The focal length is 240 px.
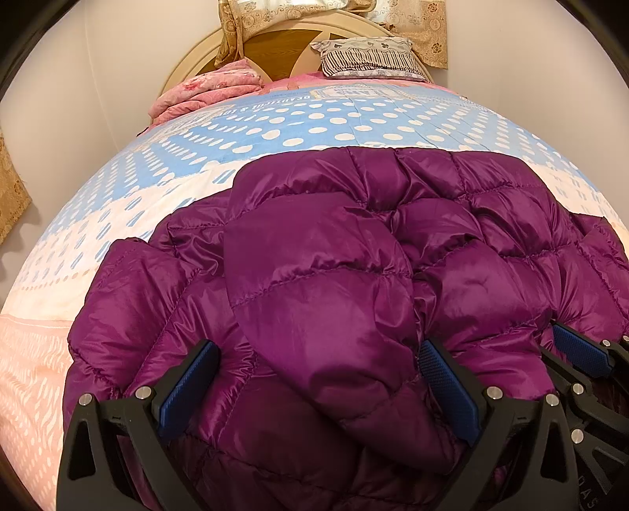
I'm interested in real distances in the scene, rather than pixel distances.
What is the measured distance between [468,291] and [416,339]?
34mm

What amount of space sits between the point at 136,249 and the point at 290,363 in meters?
0.140

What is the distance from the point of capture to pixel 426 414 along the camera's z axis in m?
0.069

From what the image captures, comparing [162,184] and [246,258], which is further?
[162,184]

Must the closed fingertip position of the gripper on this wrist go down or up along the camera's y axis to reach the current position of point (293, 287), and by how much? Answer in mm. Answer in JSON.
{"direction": "up", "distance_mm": 29}

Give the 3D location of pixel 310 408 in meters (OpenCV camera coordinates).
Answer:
(-0.002, 0.049, 0.077)

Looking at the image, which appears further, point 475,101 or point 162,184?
point 475,101

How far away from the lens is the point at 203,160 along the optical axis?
0.307 meters

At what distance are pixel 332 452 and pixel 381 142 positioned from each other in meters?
0.329

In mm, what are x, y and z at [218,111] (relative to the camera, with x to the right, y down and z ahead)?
(-319, -517, 615)

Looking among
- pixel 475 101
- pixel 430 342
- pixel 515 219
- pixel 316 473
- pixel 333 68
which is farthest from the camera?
pixel 475 101

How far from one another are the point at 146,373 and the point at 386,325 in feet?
0.358

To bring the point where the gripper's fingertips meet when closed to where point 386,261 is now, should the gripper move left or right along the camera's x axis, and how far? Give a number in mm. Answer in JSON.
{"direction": "right", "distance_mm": 30}

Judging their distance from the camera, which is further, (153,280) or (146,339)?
(153,280)

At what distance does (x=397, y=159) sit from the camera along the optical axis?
146 mm

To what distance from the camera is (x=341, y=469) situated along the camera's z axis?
0.063 meters

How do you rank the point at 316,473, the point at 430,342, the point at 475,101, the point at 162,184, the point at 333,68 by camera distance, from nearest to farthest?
the point at 316,473 → the point at 430,342 → the point at 162,184 → the point at 333,68 → the point at 475,101

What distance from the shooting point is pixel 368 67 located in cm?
89.3

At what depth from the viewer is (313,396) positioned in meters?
0.069

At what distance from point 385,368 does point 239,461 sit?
64 mm

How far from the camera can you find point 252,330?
8.6cm

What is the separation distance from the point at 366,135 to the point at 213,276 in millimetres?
294

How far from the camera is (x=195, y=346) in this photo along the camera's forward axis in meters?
0.088

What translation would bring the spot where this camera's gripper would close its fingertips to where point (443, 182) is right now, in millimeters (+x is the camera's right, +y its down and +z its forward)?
(82, -91, 2)

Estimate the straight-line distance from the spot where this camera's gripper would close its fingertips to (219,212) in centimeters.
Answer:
10.5

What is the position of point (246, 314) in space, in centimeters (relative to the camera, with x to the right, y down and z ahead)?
(-2.7, 1.7, 9.0)

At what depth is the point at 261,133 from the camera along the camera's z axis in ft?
1.153
